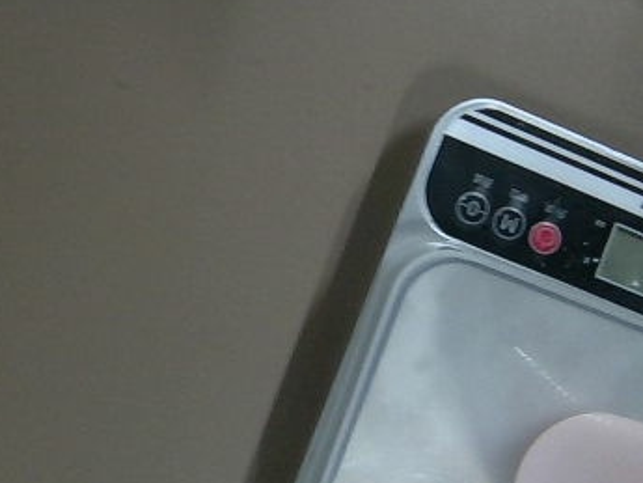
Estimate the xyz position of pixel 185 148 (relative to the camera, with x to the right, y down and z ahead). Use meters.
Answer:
(-0.049, -0.034, 0.312)

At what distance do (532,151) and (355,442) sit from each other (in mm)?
119

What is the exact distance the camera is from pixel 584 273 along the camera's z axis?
323 mm

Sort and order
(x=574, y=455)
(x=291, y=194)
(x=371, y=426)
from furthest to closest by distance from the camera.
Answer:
(x=291, y=194), (x=371, y=426), (x=574, y=455)

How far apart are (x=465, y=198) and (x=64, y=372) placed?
15.8 centimetres

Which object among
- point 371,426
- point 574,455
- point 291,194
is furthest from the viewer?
point 291,194

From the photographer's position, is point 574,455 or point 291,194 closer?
point 574,455

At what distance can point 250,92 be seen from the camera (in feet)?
1.03

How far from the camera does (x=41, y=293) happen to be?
12.16 inches

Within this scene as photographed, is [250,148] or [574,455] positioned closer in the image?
[574,455]

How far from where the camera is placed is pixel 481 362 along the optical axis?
303 millimetres

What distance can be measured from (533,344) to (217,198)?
12.3 centimetres

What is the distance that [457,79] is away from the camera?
327mm

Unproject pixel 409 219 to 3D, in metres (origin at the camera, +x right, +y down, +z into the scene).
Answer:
(0.031, -0.008, 0.308)

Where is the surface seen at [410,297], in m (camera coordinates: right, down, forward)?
(0.030, 0.019, 0.296)

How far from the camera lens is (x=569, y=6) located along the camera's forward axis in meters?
0.33

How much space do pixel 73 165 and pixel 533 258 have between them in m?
0.17

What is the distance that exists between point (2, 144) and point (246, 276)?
0.10 metres

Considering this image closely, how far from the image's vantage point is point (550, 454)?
0.953 feet

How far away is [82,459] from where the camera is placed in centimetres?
31.9

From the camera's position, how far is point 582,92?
0.34 meters

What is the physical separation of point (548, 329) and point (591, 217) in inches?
1.81
